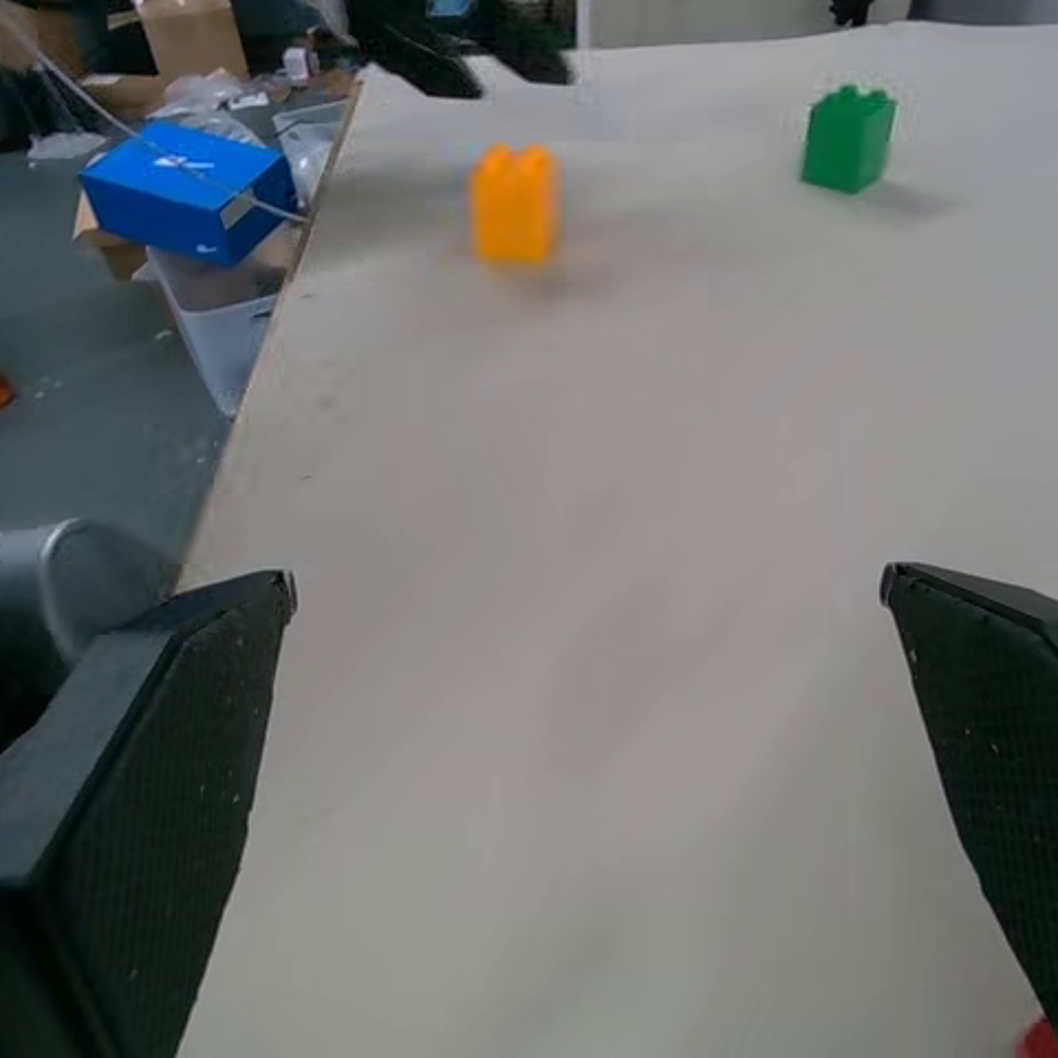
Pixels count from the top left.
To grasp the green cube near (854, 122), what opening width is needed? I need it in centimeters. 4.0 cm
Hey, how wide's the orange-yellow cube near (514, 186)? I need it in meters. 0.036 m
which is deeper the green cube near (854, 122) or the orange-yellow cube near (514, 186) the green cube
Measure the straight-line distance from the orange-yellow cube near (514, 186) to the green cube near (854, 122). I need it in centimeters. 17.5 cm
